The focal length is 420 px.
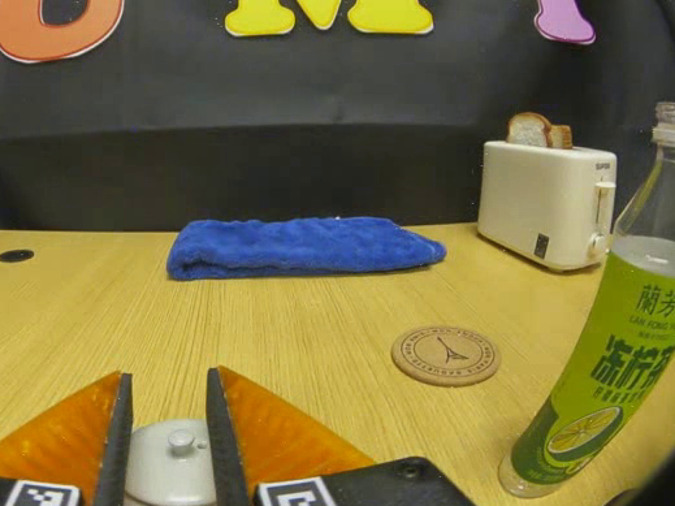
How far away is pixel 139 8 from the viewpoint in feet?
1.576

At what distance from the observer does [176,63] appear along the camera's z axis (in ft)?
1.684

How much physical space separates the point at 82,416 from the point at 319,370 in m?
0.204

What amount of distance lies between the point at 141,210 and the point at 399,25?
0.522 meters

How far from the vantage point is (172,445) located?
0.096m

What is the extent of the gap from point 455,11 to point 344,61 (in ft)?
0.769

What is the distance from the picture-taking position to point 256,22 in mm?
517

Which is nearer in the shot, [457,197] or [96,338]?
[96,338]

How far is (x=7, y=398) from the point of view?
18.8 cm

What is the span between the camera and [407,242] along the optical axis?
505 millimetres

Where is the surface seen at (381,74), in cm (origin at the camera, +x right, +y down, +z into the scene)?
(8.6, -28.7, 56.8)

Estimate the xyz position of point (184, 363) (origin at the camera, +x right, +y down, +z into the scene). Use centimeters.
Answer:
(-10.4, 9.3, 27.6)

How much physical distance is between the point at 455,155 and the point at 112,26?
586mm

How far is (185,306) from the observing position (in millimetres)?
368

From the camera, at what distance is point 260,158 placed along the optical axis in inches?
22.53

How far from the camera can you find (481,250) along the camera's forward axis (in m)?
0.557

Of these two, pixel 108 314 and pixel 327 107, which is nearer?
pixel 108 314

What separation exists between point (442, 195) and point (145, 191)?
467 mm

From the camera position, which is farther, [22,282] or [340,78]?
[340,78]

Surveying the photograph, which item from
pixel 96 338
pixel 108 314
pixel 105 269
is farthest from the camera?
pixel 105 269

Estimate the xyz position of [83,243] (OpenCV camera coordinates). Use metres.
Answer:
(-0.360, -0.009, 0.516)

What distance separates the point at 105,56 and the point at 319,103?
339mm

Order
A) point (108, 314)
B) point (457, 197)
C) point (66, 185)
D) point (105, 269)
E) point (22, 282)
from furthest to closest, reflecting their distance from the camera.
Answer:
1. point (457, 197)
2. point (66, 185)
3. point (105, 269)
4. point (22, 282)
5. point (108, 314)
